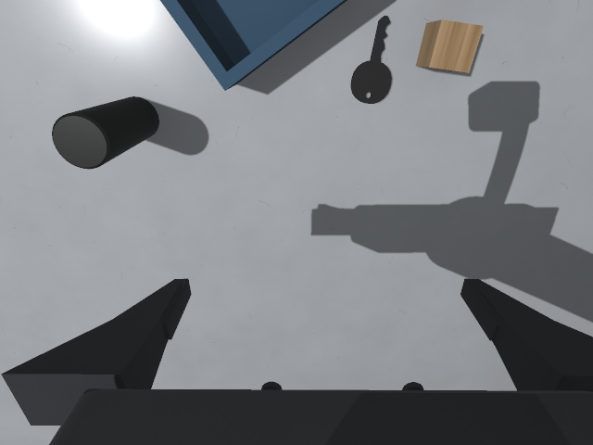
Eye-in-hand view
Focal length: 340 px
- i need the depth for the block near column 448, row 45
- Around 8 inches.
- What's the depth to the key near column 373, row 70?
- Around 9 inches.
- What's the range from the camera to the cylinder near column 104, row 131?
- Around 7 inches.
